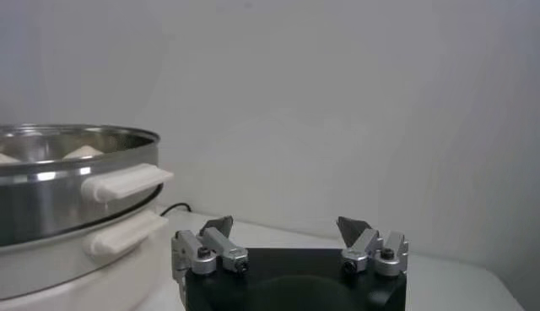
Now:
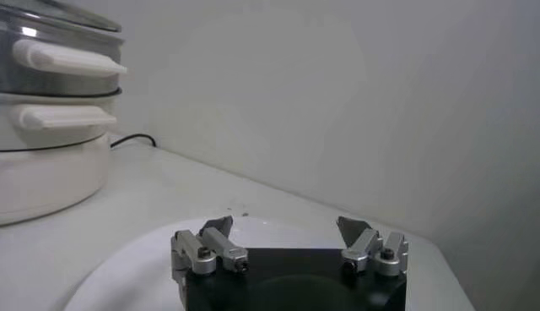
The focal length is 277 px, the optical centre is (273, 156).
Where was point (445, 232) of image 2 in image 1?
[499, 258]
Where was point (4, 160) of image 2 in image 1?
[81, 285]
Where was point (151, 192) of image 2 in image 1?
hidden
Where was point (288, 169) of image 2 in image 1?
[324, 216]
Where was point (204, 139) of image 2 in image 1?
[237, 198]
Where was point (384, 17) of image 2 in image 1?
[393, 60]
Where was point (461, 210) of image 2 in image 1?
[511, 233]
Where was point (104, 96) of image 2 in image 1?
[152, 198]
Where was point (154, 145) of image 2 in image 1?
[189, 210]
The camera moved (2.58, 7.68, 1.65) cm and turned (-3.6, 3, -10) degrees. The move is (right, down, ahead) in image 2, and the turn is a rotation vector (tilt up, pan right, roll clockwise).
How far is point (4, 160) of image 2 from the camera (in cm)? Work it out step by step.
Same point in image 1: (81, 285)
Lens distortion: small
With the camera's turn undone = (81, 285) rotated by (3.6, -3, 10) degrees = (45, 232)
Disparity in y = 232 - 160 = 72 px
Pixels from centre = 232 - 156 = 76 px
Depth = (focal length × move down - pixels from centre × move ahead) / disparity = (277 × 7.68 - 76 × 1.65) / 72 = (2127.36 - 125.4) / 72 = 2001.96 / 72 = 27.8 cm
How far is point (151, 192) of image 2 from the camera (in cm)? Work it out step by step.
Same point in image 1: hidden, so can't triangulate
Estimated depth ≈ 45.2 cm
